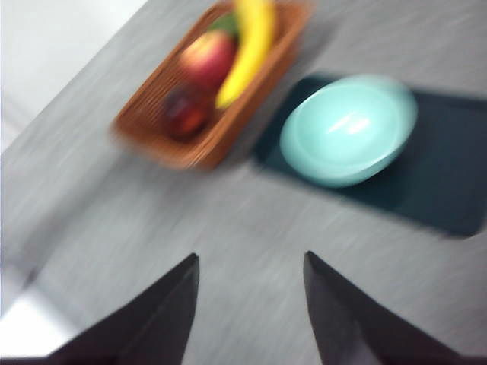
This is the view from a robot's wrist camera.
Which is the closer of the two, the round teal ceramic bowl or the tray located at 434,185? tray
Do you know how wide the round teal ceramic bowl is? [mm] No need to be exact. 166
